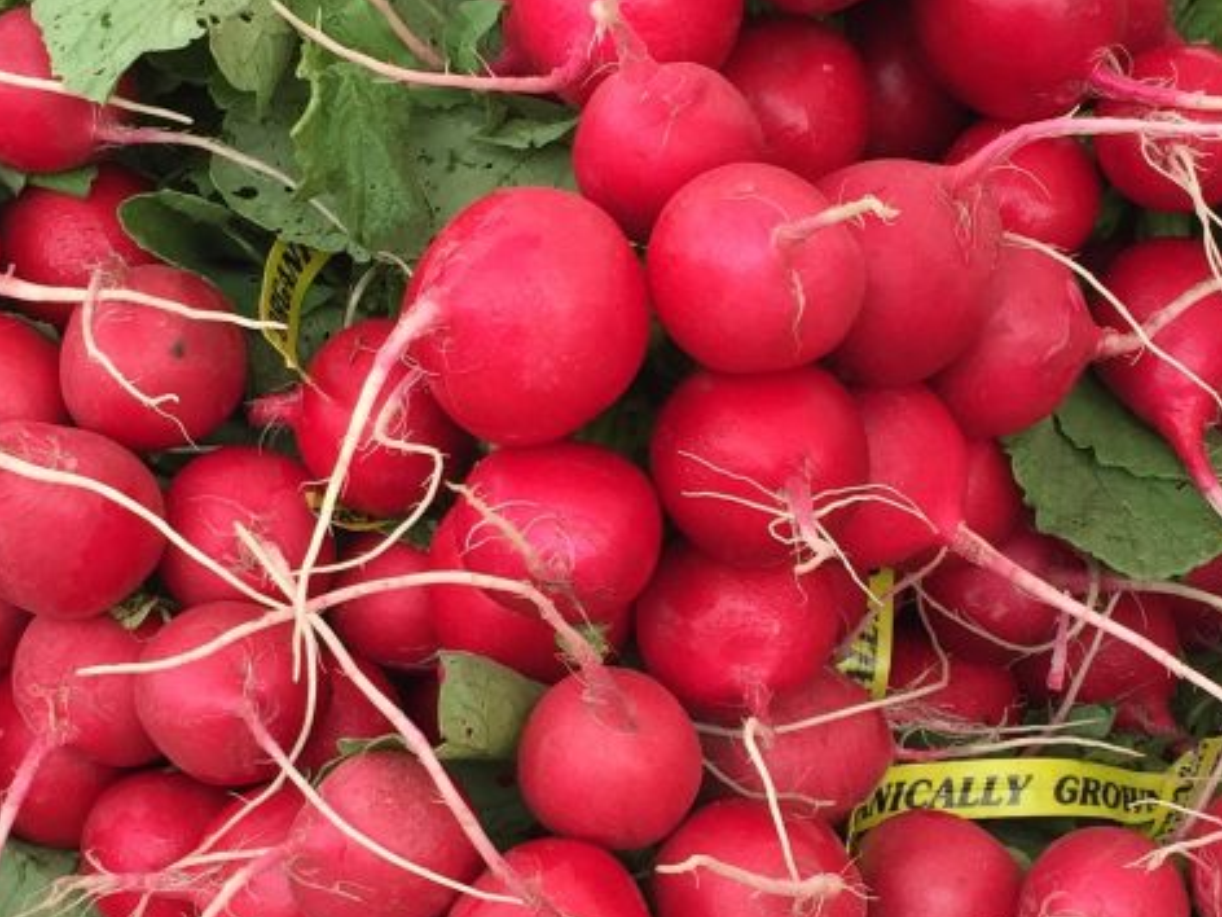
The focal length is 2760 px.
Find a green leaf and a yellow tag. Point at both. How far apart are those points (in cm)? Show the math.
Green leaf: pixel (1127, 488), depth ≈ 47.4 cm
Yellow tag: pixel (1034, 791), depth ≈ 47.0 cm
Difference in the image plane ≈ 5.4 cm
Depth difference = 47.4 - 47.0 = 0.4 cm
Straight-line distance = √(difference in the image plane² + depth difference²) = √(5.4² + 0.4²) = 5.4 cm
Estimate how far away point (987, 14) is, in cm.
45.0
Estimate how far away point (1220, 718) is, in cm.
49.1
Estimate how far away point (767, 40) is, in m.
0.466
